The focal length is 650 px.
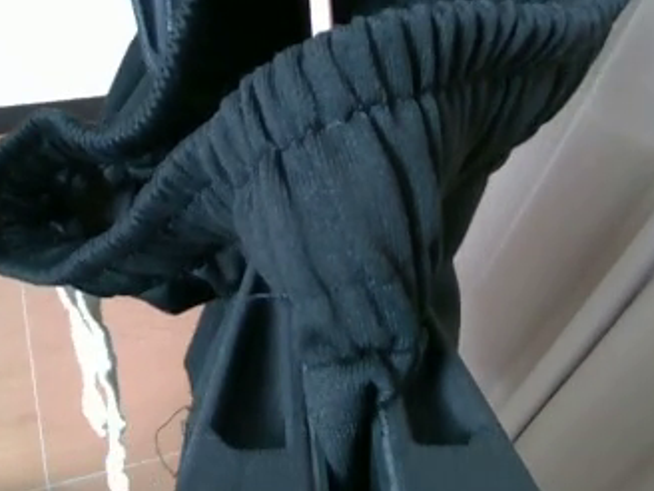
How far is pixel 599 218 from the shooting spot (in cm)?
92.1

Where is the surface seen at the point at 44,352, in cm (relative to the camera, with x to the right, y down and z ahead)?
(-64.7, 24.4, 142.5)

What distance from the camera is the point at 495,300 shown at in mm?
1107

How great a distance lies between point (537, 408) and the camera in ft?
3.372

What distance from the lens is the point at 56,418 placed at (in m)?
1.319

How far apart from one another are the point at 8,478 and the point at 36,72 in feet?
3.974

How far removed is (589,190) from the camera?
0.908 meters

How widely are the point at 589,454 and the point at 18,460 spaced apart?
105.5cm

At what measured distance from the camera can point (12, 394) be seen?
4.400ft

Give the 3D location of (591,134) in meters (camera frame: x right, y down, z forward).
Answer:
(0.339, -0.142, 0.870)

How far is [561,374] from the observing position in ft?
3.160

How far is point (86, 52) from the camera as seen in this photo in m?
1.897

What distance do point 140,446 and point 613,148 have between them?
39.46 inches

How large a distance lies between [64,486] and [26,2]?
51.21 inches

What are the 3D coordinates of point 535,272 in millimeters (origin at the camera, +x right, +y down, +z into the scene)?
(321, 43, 1033)

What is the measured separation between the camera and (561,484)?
1.070m
